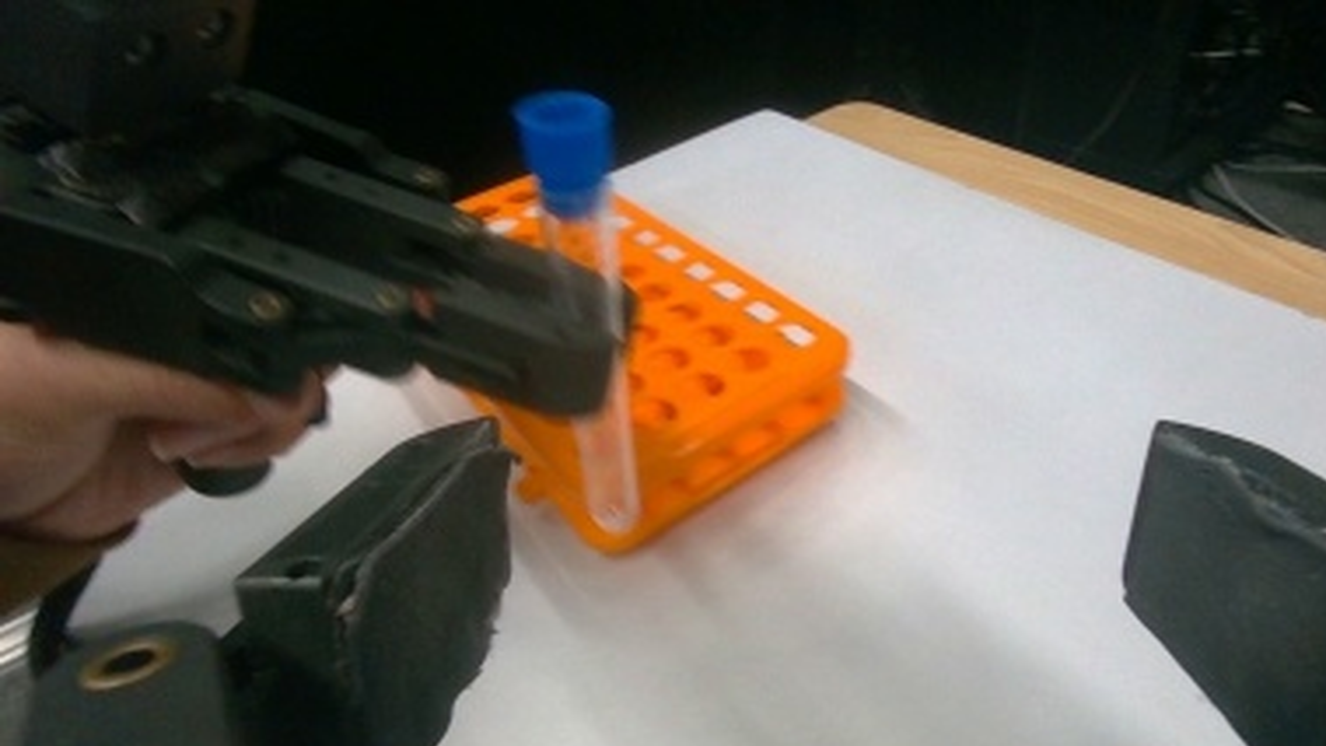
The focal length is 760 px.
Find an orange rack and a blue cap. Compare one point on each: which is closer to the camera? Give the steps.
Orange rack: at (739, 358), depth ~ 29.9 cm
Blue cap: at (565, 117), depth ~ 13.7 cm
Depths: 13.7 < 29.9
Closer: blue cap
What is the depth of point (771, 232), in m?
0.456
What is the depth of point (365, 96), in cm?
93.7
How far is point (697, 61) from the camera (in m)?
1.314
